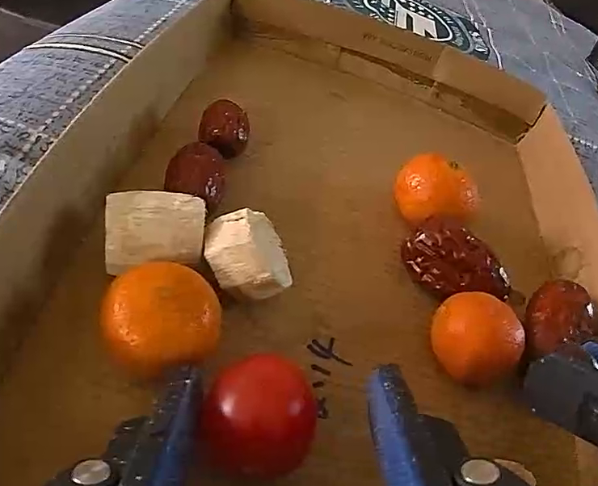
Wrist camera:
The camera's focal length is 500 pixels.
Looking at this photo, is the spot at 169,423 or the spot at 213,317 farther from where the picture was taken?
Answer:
spot at 213,317
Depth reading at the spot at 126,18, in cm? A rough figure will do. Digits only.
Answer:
26
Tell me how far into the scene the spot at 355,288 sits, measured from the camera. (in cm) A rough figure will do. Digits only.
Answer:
17
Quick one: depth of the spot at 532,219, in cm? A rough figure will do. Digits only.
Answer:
24
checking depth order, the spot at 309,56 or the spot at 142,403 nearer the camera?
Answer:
spot at 142,403
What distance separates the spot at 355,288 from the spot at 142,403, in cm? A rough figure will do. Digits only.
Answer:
8
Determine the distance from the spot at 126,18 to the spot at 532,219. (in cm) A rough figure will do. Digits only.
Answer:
25
